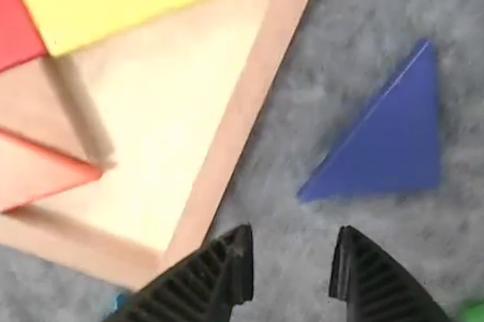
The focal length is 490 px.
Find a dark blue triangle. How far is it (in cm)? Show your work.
Location: (389, 152)
Endpoints: (359, 116), (439, 180)
Size in pixels = √((439 − 359)² + (180 − 116)²) = 102 px
Actual size ≈ 3.4 cm
Distance = focal length × actual size / size in pixels = 490 × 3.4 / 102 = 16.3 cm
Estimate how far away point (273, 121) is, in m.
0.164
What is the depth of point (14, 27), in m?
0.141
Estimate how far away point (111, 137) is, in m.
0.162
